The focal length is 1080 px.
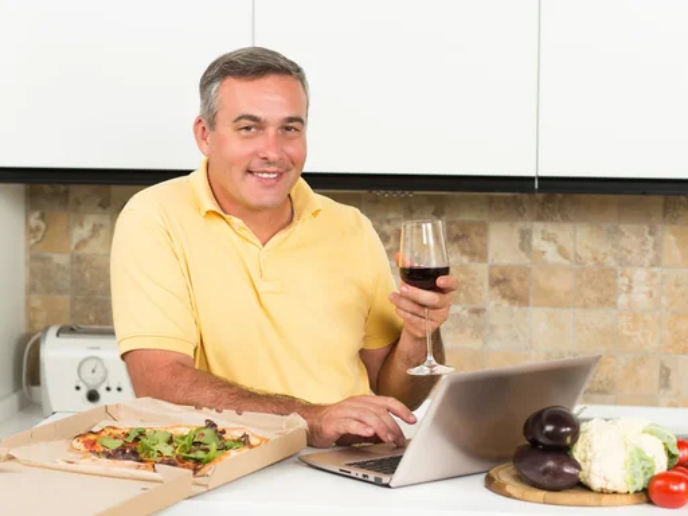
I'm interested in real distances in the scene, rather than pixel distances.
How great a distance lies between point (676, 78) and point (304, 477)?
5.35 feet

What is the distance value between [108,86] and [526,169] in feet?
3.46

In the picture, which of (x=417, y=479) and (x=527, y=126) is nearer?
(x=417, y=479)

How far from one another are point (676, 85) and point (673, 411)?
2.82ft

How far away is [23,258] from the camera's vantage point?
302 cm

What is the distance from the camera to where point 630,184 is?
2.64 metres

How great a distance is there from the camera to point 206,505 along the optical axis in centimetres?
129

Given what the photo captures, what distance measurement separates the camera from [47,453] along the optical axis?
136cm

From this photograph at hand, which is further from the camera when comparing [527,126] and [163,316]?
[527,126]

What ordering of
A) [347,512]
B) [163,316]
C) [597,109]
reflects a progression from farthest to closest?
[597,109], [163,316], [347,512]

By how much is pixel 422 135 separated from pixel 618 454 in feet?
4.85

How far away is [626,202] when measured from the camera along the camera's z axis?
2895mm

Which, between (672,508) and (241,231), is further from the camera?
(241,231)

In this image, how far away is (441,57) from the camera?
2.64 m

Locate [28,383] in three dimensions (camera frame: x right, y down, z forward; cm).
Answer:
(-87, 35, 298)

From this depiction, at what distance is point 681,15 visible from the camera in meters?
2.58

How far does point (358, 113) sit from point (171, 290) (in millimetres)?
951

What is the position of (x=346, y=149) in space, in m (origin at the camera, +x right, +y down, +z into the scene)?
(0.00, -0.27, 2.67)

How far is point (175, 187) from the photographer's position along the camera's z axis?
2005 mm

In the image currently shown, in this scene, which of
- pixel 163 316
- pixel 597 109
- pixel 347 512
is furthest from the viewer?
pixel 597 109

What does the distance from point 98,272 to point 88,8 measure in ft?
2.42

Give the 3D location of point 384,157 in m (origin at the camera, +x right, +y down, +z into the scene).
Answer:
(0.10, -0.25, 2.67)

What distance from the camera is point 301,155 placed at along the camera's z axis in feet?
6.47
